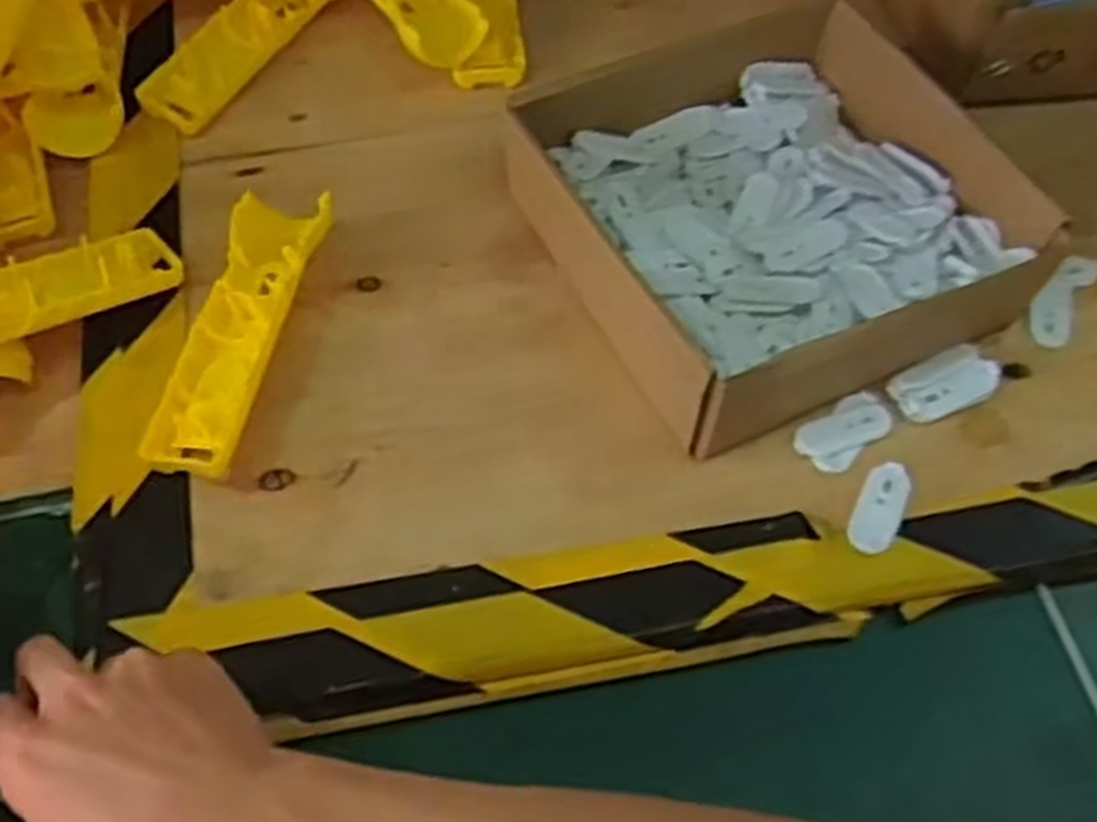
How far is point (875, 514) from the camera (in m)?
0.49
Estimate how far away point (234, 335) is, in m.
0.52
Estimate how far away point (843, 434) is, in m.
0.52
